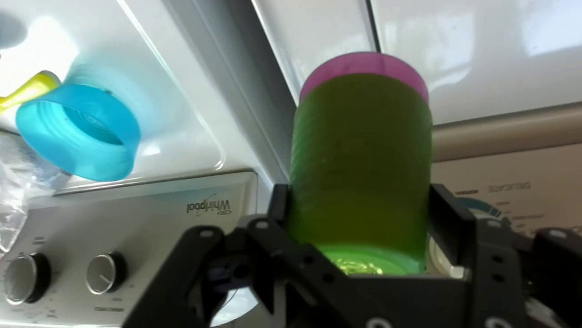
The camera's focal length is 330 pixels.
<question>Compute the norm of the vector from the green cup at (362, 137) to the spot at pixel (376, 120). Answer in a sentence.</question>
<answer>Taking depth into account, the green cup at (362, 137) and the spot at pixel (376, 120) are 11 millimetres apart.</answer>
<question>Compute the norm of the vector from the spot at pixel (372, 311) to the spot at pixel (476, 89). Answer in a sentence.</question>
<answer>Taking depth into account, the spot at pixel (372, 311) and the spot at pixel (476, 89) are 283 millimetres apart.</answer>
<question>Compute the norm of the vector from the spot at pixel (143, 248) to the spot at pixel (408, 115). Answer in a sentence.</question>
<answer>Taking depth into account, the spot at pixel (143, 248) and the spot at pixel (408, 115) are 390 millimetres apart.</answer>
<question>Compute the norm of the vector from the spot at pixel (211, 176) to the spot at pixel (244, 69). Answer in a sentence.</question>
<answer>Taking depth into account, the spot at pixel (211, 176) and the spot at pixel (244, 69) are 140 millimetres apart.</answer>
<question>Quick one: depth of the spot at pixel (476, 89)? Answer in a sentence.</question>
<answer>The depth of the spot at pixel (476, 89) is 295 millimetres.</answer>
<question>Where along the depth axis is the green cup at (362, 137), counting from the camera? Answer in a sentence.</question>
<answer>The camera is separated from the green cup at (362, 137) by 148 millimetres.</answer>
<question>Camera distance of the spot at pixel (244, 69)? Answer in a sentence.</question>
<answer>Along the camera's viewing axis, the spot at pixel (244, 69) is 382 millimetres out.</answer>
